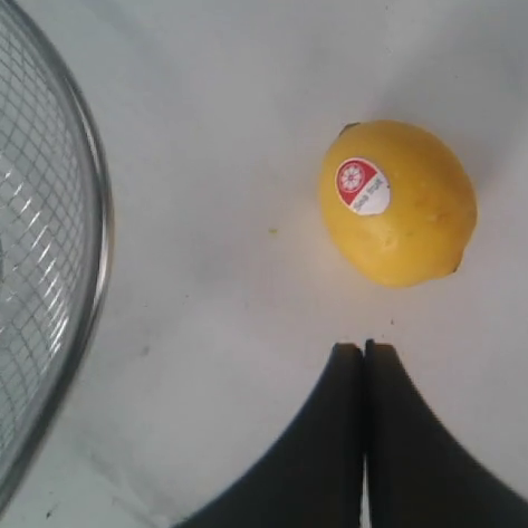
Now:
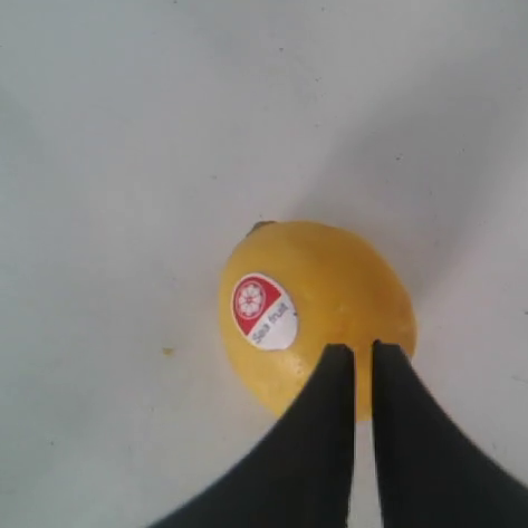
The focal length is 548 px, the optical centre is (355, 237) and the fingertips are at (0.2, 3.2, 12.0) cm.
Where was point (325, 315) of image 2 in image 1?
[410, 189]
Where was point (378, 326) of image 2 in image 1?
[450, 202]
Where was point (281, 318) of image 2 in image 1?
[377, 190]
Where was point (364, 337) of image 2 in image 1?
[439, 208]
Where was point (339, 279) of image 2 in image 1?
[422, 162]
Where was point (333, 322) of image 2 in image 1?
[416, 194]
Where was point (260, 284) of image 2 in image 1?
[360, 165]
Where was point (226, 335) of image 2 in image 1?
[327, 211]
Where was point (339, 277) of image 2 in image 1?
[422, 160]
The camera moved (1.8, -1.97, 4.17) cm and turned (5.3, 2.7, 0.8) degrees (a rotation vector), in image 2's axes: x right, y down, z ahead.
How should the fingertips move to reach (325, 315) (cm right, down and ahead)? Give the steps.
In image 1: (410, 189)
Lens distortion: small
With the camera's turn undone = (410, 189) rotated by (-5.3, -2.7, -0.8) degrees = (384, 239)
Disparity in y = 239 - 315 = -76 px
Pixels from centre = 239 - 237 = 2 px
Depth = (focal length · move down - pixels from centre · move ahead) / disparity = (548 · (-1.97) - 2 · 4.17) / (-76) = (-1079.56 - 8.34) / (-76) = -1087.9 / (-76) = 14.3 cm
Right of the camera = (x - centre x) · depth / focal length = (325 - 355) · 14.3 / 548 = -0.8 cm
Down from the camera = (y - centre y) · depth / focal length = (315 - 237) · 14.3 / 548 = 2.0 cm
Offset = (right, down, depth) - fingertips = (-0.8, 2.0, 14.3) - (0.2, 3.2, 12.0) = (-1.0, -1.2, 2.3) cm
Would the fingertips close on that exact spot? no
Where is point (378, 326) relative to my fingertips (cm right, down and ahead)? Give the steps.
In image 1: (450, 202)
Lens distortion: small
With the camera's turn undone = (450, 202) rotated by (-5.3, -2.7, -0.8) degrees = (423, 252)
Disparity in y = 252 - 326 = -74 px
Pixels from centre = 252 - 237 = 15 px
Depth = (focal length · move down - pixels from centre · move ahead) / disparity = (548 · (-1.97) - 15 · 4.17) / (-74) = (-1079.56 - 62.55) / (-74) = -1142.11 / (-74) = 15.4 cm
Right of the camera = (x - centre x) · depth / focal length = (378 - 355) · 15.4 / 548 = 0.6 cm
Down from the camera = (y - centre y) · depth / focal length = (326 - 237) · 15.4 / 548 = 2.5 cm
Offset = (right, down, depth) - fingertips = (0.6, 2.5, 15.4) - (0.2, 3.2, 12.0) = (0.4, -0.7, 3.4) cm
Would the fingertips close on that exact spot? no
